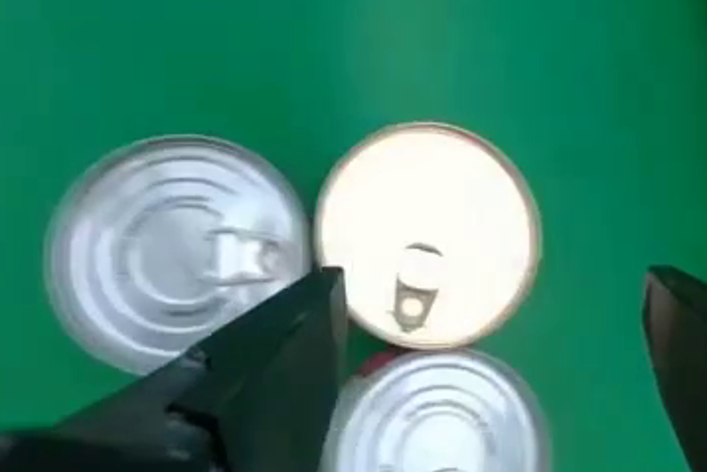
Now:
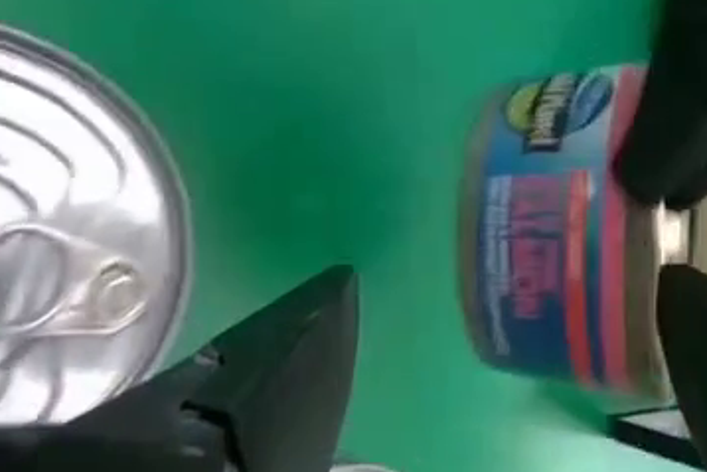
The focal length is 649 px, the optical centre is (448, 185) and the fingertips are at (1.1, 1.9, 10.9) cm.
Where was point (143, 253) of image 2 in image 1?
[280, 231]
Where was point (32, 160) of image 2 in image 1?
[218, 196]
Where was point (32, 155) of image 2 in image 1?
[217, 193]
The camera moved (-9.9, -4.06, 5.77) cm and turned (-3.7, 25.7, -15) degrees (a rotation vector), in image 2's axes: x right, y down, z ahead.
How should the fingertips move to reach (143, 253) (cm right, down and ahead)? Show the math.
Match in image 1: (280, 231)
Lens distortion: small
With the camera's turn undone = (280, 231) rotated by (3.7, -25.7, 15) degrees = (-99, 93)
Parallax in x = -99 - 143 = -242 px
Pixels from centre = -99 - 448 = -547 px
Depth = (focal length * move right - pixels from centre * move ahead) / parallax = (649 * (-9.9) - (-547) * 5.77) / (-242) = (-6425.1 - (-3156.19)) / (-242) = -3268.91 / (-242) = 13.5 cm
Right of the camera = (x - centre x) * depth / focal length = (143 - 448) * 13.5 / 649 = -6.3 cm
Down from the camera = (y - centre y) * depth / focal length = (253 - 185) * 13.5 / 649 = 1.4 cm
Offset = (right, down, depth) - fingertips = (-6.3, 1.4, 13.5) - (1.1, 1.9, 10.9) = (-7.4, -0.5, 2.6) cm
Would closing now pinch that exact spot? no
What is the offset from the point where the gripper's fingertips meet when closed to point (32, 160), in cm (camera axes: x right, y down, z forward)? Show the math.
Match in image 1: (218, 196)
Lens distortion: small
With the camera's turn undone = (218, 196) rotated by (3.7, -25.7, 15) degrees = (-190, 23)
Parallax in x = -190 - 32 = -222 px
Pixels from centre = -190 - 448 = -638 px
Depth = (focal length * move right - pixels from centre * move ahead) / parallax = (649 * (-9.9) - (-638) * 5.77) / (-222) = (-6425.1 - (-3681.26)) / (-222) = -2743.84 / (-222) = 12.4 cm
Right of the camera = (x - centre x) * depth / focal length = (32 - 448) * 12.4 / 649 = -7.9 cm
Down from the camera = (y - centre y) * depth / focal length = (160 - 185) * 12.4 / 649 = -0.5 cm
Offset = (right, down, depth) - fingertips = (-7.9, -0.5, 12.4) - (1.1, 1.9, 10.9) = (-9.0, -2.4, 1.5) cm
Would closing now pinch that exact spot? no
